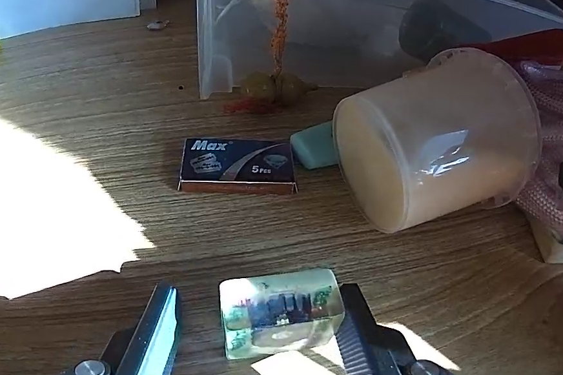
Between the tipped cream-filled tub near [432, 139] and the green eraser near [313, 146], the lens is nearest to the tipped cream-filled tub.
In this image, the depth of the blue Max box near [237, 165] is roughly 16.6 centimeters.
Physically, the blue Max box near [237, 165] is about 4.8 centimeters in length.
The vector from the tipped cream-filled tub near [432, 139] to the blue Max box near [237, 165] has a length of 8.0 centimeters.
